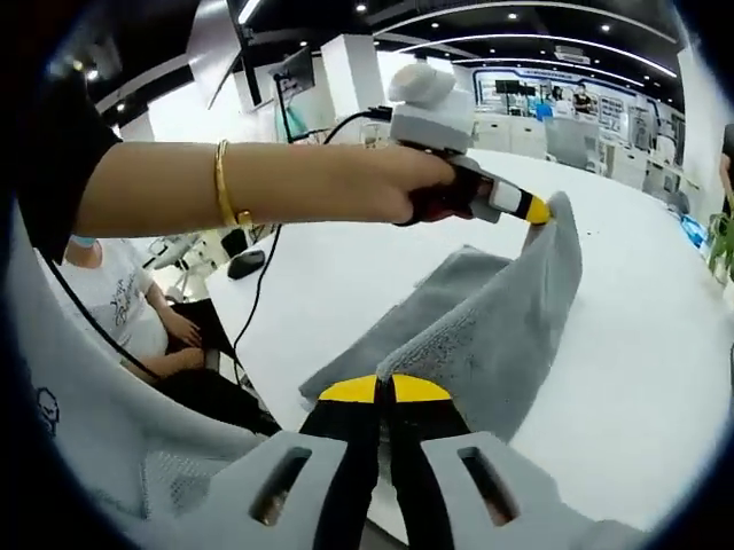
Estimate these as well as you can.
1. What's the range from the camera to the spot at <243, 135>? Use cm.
67.7 cm.
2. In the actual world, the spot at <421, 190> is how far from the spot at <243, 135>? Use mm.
825 mm.
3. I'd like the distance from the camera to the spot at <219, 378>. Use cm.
57.6 cm.
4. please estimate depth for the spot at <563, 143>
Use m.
1.550 m.
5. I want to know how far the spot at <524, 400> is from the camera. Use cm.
18.2 cm.
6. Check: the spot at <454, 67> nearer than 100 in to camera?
Nope.
